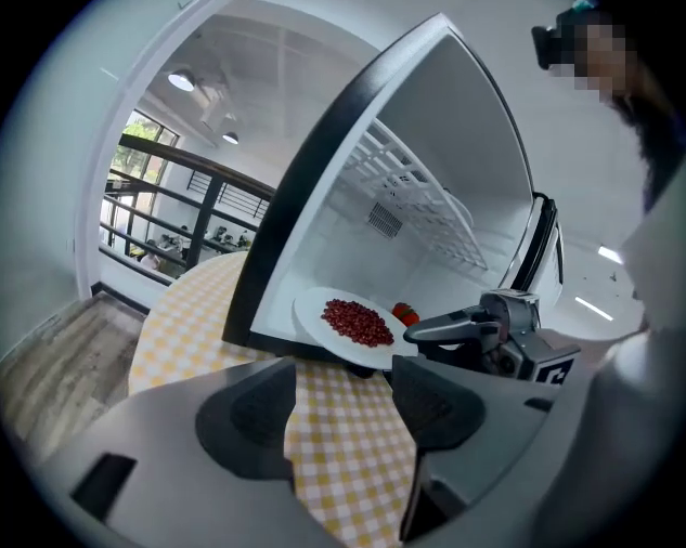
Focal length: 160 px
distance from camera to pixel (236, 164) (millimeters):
3405
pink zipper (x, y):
Not visible
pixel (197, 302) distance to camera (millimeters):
185
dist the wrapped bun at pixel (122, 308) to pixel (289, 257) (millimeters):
No wrapped bun visible
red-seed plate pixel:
(309, 312)
